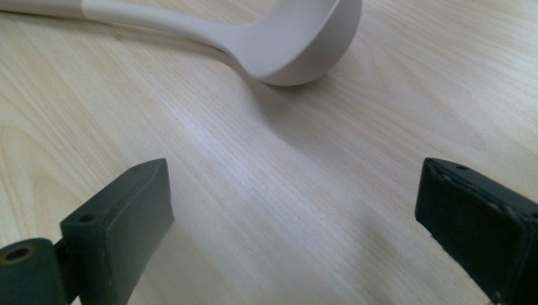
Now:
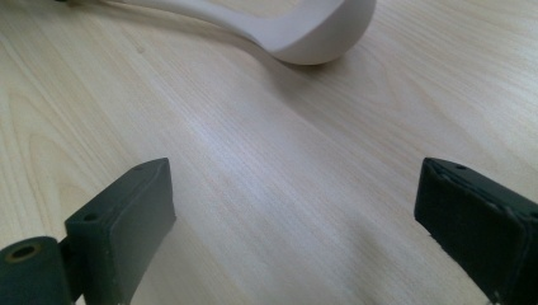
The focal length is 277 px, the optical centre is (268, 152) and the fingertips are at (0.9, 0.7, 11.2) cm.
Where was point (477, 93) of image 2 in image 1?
[465, 73]
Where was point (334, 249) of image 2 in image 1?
[336, 246]
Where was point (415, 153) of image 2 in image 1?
[405, 135]
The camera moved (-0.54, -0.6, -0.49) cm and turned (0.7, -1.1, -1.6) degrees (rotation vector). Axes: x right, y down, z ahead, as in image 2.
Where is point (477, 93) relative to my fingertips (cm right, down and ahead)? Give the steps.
Match in image 1: (465, 73)
Lens distortion: small
With the camera's turn undone = (465, 73) rotated by (-0.7, 1.1, 1.6) degrees = (475, 81)
Shift in y = 81 - 93 = -12 px
Pixels from centre = 81 - 152 = -71 px
Depth = (focal length * move down - pixels from centre * move ahead) / shift = (277 * (-0.6) - (-71) * (-0.49)) / (-12) = (-166.2 - 34.79) / (-12) = -200.99 / (-12) = 16.7 cm
Right of the camera = (x - centre x) * depth / focal length = (477 - 268) * 16.7 / 277 = 12.6 cm
Down from the camera = (y - centre y) * depth / focal length = (93 - 152) * 16.7 / 277 = -3.6 cm
From the fingertips = (right, down, depth) - fingertips = (12.6, -3.6, 16.7) - (0.9, 0.7, 11.2) = (11.7, -4.3, 5.5) cm
Between the fingers? no
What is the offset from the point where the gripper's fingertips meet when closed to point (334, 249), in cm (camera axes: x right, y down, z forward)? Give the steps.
Match in image 1: (336, 246)
Lens distortion: small
With the camera's turn undone = (336, 246) rotated by (-0.7, 1.1, 1.6) degrees = (339, 252)
Shift in x = 339 - 334 = 5 px, too small to triangulate
Depth ~ 12.4 cm
Right of the camera = (x - centre x) * depth / focal length = (334 - 268) * 12.4 / 277 = 3.0 cm
Down from the camera = (y - centre y) * depth / focal length = (249 - 152) * 12.4 / 277 = 4.3 cm
From the fingertips = (right, down, depth) - fingertips = (3.0, 4.3, 12.4) - (0.9, 0.7, 11.2) = (2.1, 3.6, 1.2) cm
Between the fingers? no
